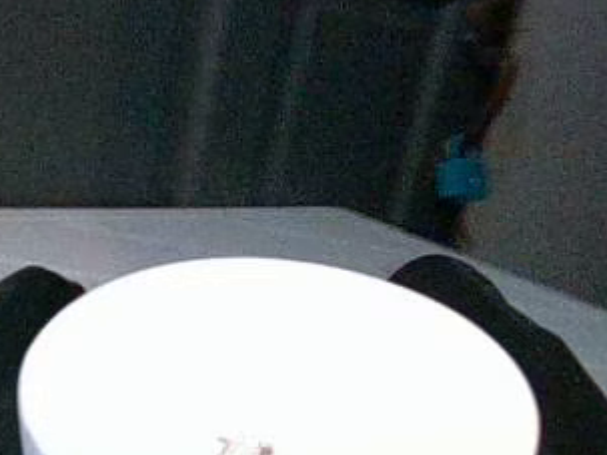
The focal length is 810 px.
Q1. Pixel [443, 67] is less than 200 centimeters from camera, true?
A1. yes

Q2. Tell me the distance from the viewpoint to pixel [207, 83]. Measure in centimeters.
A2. approximately 74.6 centimeters

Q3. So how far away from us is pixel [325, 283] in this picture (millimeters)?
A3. approximately 75 millimeters

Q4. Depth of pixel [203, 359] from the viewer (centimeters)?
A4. approximately 6.3 centimeters

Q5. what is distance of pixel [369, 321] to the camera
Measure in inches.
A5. approximately 2.7 inches

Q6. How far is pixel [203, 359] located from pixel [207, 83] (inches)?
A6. approximately 27.7 inches

